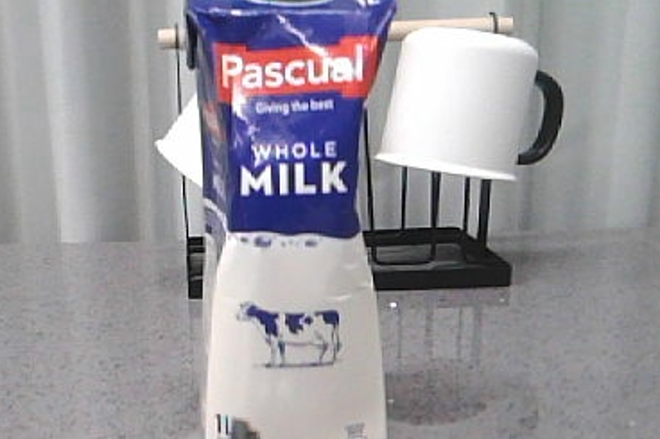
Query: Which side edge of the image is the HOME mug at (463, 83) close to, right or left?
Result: right
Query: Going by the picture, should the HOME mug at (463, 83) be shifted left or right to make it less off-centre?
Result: left
